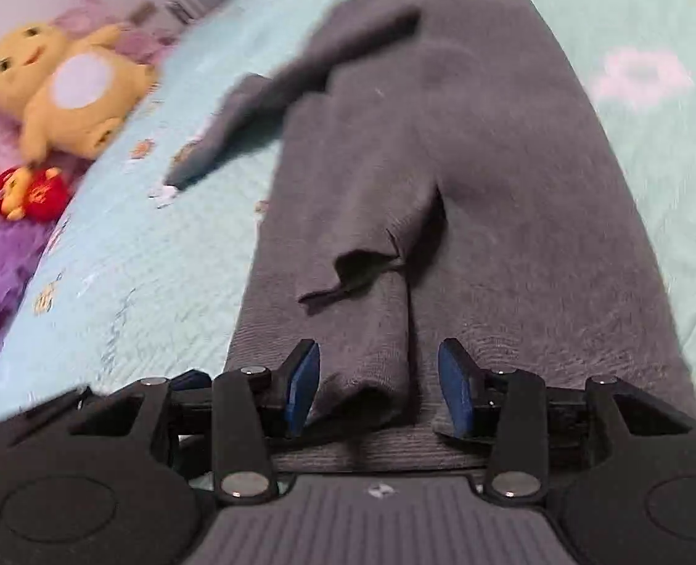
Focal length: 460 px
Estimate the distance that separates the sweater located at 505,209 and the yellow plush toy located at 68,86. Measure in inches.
57.1 inches

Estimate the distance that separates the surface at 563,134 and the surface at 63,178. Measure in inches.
57.7 inches

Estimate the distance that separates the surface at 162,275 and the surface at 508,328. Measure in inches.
13.4 inches

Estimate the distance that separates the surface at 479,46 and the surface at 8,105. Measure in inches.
58.8 inches

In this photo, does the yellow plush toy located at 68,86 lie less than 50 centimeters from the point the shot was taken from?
no

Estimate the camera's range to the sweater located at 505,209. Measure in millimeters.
163 millimeters

